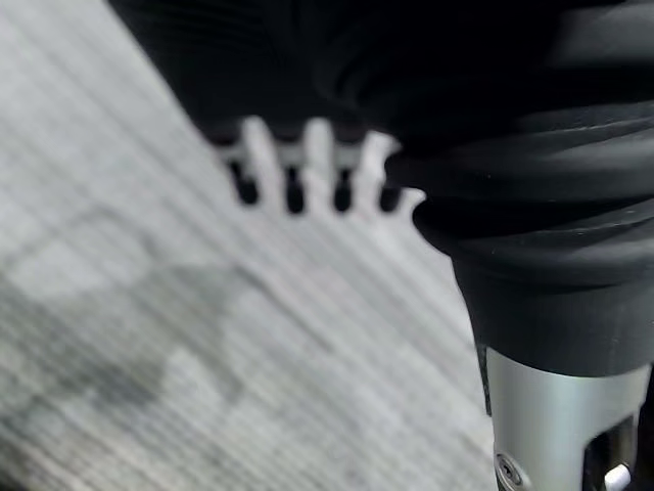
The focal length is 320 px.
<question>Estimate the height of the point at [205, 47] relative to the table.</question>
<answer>It's 24.5 cm up.</answer>
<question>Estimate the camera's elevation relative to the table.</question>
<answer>The camera is at 30.6 cm.</answer>
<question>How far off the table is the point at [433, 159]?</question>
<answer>It's 26.7 cm up.</answer>
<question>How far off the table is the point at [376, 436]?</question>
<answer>Its height is 0.0 cm.</answer>
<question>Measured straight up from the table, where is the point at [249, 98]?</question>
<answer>It's 23.2 cm up.</answer>
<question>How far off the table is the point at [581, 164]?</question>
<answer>Its height is 28.6 cm.</answer>
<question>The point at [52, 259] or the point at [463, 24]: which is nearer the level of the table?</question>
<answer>It's the point at [52, 259].</answer>
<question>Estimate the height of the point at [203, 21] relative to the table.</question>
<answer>It's 25.1 cm up.</answer>
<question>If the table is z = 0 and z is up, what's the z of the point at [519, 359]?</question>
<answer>It's 25.1 cm up.</answer>
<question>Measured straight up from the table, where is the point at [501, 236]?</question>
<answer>Its height is 26.8 cm.</answer>
